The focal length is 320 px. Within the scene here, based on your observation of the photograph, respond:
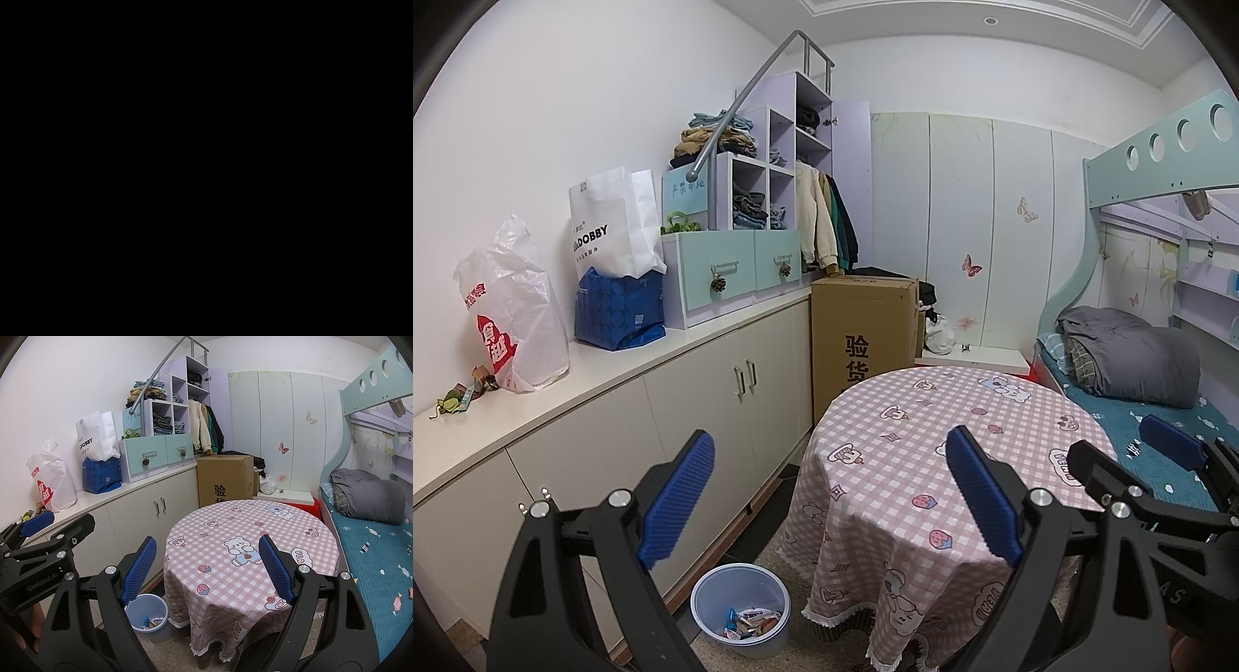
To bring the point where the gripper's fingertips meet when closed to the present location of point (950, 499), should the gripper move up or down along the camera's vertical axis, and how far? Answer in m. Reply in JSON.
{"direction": "down", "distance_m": 0.168}

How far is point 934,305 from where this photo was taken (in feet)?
6.27

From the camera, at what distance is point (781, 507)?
1.19 m

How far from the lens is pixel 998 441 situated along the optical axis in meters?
0.47

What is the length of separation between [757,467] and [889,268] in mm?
1404

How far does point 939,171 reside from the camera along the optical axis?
1.64 m

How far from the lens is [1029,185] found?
1.46 metres

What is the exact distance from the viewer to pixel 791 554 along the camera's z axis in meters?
0.64

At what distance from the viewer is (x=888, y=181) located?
1.77 meters

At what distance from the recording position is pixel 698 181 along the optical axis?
1018 millimetres

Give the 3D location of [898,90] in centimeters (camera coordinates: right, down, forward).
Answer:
(45.6, -165.0, 153.2)

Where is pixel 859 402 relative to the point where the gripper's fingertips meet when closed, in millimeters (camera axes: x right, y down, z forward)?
(61, 79, 498)

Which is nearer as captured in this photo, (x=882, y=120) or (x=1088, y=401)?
(x=1088, y=401)

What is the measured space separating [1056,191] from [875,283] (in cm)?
137.2

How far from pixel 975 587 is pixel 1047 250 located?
1918 mm

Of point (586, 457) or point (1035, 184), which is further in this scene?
point (1035, 184)

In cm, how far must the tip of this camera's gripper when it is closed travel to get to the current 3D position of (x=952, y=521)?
30.7

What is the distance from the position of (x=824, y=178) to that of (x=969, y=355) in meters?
1.28

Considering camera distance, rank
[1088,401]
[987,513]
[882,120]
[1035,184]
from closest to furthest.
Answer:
[987,513]
[1088,401]
[1035,184]
[882,120]

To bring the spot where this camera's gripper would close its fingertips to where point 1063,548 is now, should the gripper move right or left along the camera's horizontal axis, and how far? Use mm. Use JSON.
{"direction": "right", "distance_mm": 55}

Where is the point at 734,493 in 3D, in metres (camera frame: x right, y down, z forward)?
(-0.345, 0.535, 1.032)

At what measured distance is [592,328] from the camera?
74.4 cm

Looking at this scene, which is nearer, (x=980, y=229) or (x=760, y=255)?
(x=760, y=255)

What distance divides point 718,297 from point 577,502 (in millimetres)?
772

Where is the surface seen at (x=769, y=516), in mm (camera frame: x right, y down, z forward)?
(-242, 696, 1147)

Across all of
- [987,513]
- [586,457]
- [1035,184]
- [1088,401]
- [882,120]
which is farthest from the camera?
[882,120]

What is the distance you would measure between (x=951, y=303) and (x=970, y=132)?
1.11 m
